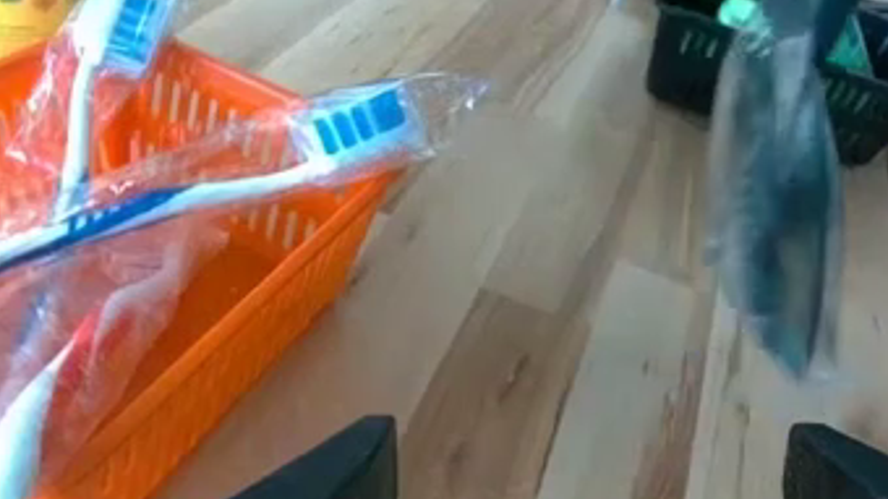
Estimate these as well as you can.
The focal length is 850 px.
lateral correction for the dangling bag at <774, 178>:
5.1 cm to the right
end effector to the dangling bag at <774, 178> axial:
10.6 cm
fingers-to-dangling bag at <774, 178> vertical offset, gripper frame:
1.9 cm up
